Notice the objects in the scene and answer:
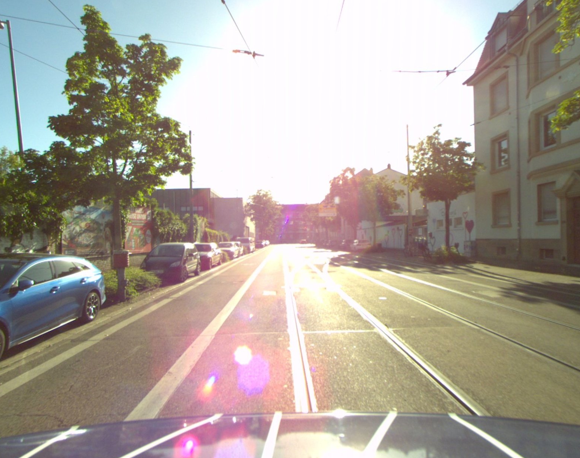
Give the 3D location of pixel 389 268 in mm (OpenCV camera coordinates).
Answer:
(5331, 2154, 18376)

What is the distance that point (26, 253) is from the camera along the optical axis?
9.95 meters

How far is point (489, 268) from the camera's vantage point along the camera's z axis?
686 inches

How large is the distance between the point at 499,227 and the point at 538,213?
3.74 m

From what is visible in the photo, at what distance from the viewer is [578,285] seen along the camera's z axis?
11.9 meters

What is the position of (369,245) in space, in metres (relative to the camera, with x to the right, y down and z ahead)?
(9.03, 1.93, 39.23)

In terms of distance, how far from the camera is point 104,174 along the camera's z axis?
9.60 meters

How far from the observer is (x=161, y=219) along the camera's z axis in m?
21.0

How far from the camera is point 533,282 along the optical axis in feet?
41.6

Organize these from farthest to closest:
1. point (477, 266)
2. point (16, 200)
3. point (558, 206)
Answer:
point (477, 266)
point (558, 206)
point (16, 200)

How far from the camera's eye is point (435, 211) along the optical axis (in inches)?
1082

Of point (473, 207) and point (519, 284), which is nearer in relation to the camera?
point (519, 284)

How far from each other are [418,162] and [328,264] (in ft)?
26.9

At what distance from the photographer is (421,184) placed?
2166 cm

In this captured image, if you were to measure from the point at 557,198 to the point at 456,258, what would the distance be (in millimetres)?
5895

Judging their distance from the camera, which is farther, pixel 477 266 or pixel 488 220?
pixel 488 220

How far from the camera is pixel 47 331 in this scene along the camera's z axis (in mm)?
5459

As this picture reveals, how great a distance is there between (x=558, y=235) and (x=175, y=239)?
21.5 meters

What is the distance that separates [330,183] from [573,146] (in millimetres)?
31565

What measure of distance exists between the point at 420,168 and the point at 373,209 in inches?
490

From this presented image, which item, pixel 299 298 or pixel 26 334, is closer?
pixel 26 334

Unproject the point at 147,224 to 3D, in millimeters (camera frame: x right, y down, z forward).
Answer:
(-8131, -237, 19034)

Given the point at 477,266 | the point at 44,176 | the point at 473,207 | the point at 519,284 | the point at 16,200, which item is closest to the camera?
the point at 44,176
